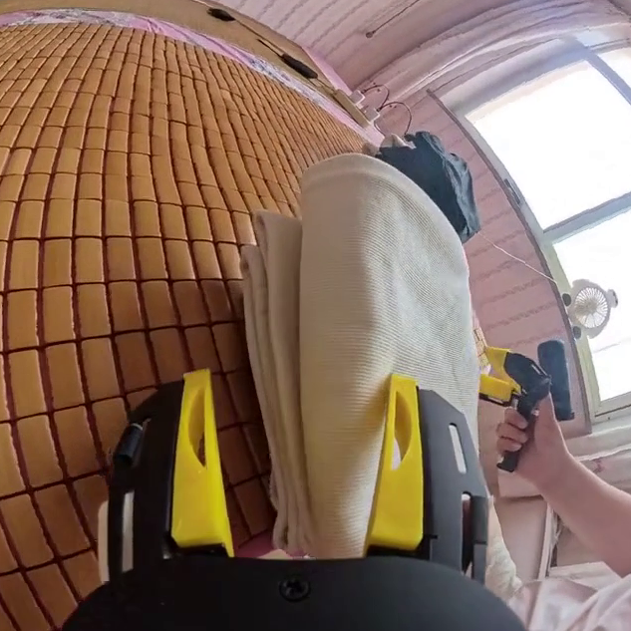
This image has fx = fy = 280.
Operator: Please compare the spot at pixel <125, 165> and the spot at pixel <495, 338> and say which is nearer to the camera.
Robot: the spot at pixel <125, 165>
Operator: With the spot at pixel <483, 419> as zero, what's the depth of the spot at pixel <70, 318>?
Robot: -127.1 cm
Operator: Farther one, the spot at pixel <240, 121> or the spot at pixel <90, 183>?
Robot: the spot at pixel <240, 121>
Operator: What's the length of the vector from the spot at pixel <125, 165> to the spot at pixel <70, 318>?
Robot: 17.0 cm
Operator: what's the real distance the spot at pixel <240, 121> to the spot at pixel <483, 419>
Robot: 176.4 cm
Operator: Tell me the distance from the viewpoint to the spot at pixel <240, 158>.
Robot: 34.4 cm
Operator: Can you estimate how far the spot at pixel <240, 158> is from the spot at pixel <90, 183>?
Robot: 20.5 cm
